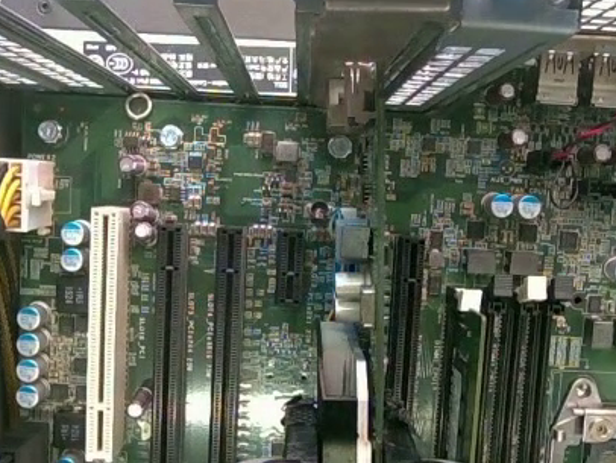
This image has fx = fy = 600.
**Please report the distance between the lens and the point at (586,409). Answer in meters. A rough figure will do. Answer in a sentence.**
The camera is separated from the point at (586,409) by 0.21 m.

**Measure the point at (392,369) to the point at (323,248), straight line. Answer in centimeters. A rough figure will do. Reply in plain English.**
Straight-line distance, the point at (392,369) to the point at (323,248): 5 cm.

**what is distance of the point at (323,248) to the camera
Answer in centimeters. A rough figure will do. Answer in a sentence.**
The distance between the lens and the point at (323,248) is 21 cm.

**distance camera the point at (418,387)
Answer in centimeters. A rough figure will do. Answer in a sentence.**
From the viewpoint of this photo, the point at (418,387) is 21 cm away.

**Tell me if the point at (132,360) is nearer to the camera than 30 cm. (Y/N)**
Y

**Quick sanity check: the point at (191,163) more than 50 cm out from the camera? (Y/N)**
N

